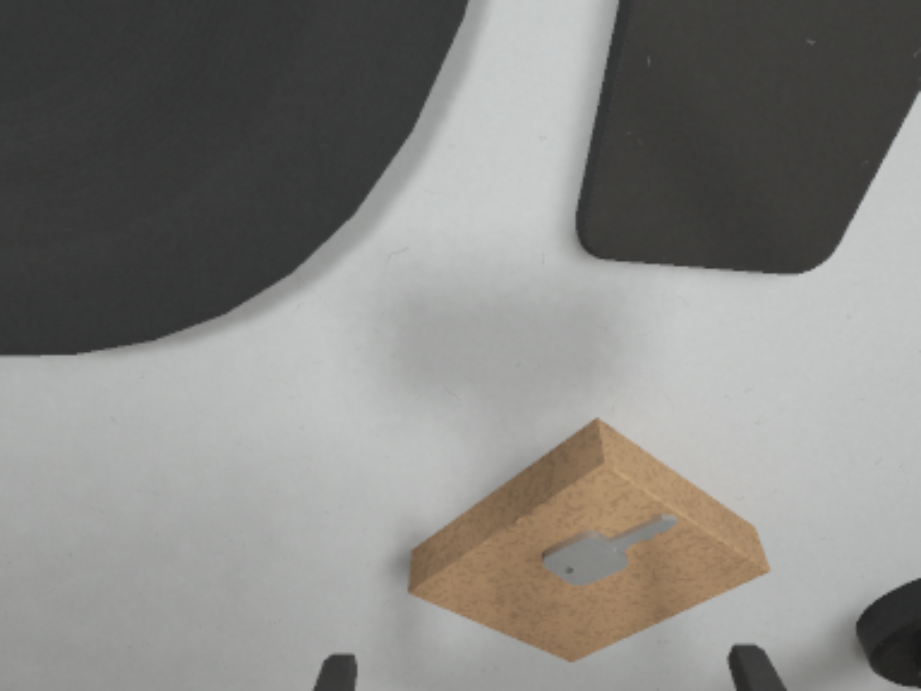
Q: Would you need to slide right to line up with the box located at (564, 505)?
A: Yes.
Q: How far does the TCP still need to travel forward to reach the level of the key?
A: For the fingertips to be even with the key, the arm must advance 8.9 cm.
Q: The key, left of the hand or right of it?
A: Relative to the end effector, the key falls on the right.
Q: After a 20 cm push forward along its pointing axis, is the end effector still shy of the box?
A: No.
